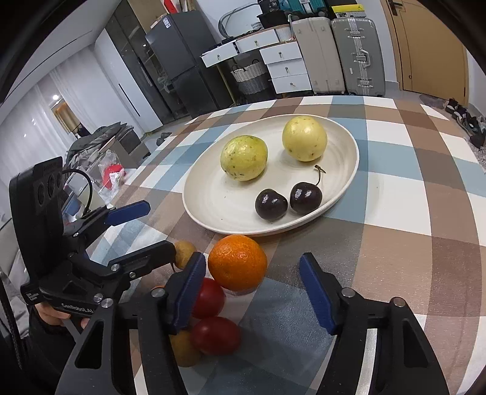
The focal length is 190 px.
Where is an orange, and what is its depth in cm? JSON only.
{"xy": [237, 261], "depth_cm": 12.4}
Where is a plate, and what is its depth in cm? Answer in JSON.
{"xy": [218, 202], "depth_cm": 22.4}
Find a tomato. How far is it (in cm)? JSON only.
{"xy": [215, 335], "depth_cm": 10.4}
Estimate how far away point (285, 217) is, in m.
0.173
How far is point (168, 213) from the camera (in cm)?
25.6
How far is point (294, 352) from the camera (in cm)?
10.1
